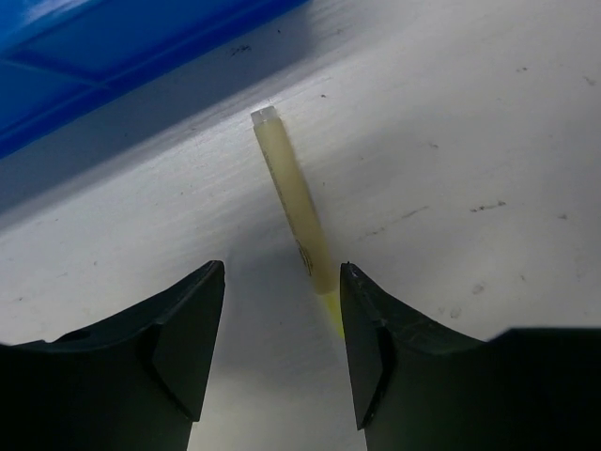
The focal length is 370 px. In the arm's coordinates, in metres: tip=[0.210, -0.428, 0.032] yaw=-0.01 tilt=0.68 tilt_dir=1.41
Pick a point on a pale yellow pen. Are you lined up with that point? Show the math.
Pale yellow pen: pixel (272, 136)
Where the gripper would land if it went straight down: (277, 259)
Error right in the picture ≈ -0.003 m
Error up in the picture ≈ 0.053 m
Picture right, in the arm's axes = (cos(yaw), sin(yaw)) = (cos(-0.01), sin(-0.01)) = (1.000, -0.010)
Picture up, in the arm's axes = (-sin(yaw), cos(yaw)) = (0.010, 1.000)
Move = error right × picture right + error up × picture up = -0.003 × (1.000, -0.010) + 0.053 × (0.010, 1.000) = (-0.002, 0.053) m
New position = tip + move = (0.210, -0.428) + (-0.002, 0.053) = (0.208, -0.375) m
Distance to move = √((-0.002)² + 0.053²) = 0.053 m
Lined up (within 0.02 m)? 0.053 ≥ 0.02, so no
